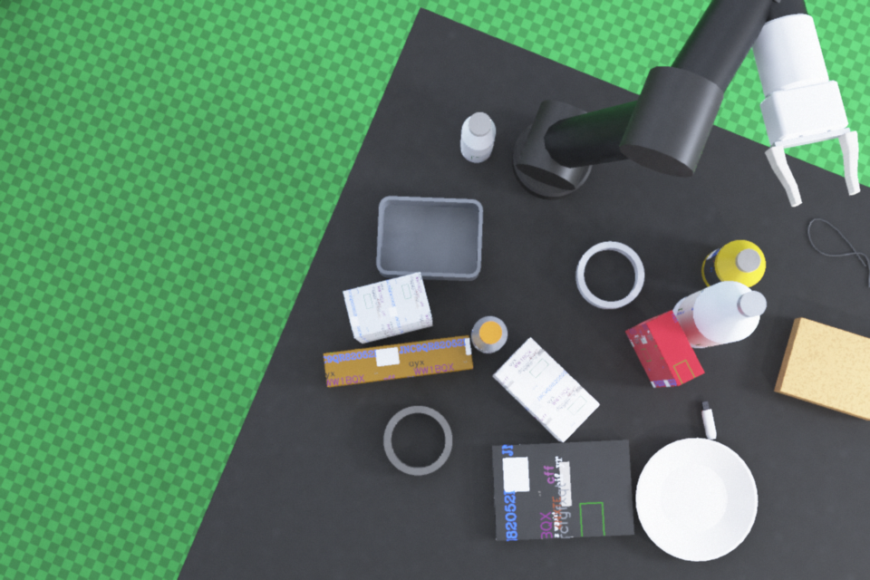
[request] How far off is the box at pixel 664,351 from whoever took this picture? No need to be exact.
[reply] 1.5 metres.
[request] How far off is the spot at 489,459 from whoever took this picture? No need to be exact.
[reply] 1.7 metres.
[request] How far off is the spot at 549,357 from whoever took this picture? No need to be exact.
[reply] 1.6 metres.
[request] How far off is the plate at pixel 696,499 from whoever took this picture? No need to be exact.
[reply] 1.7 metres.
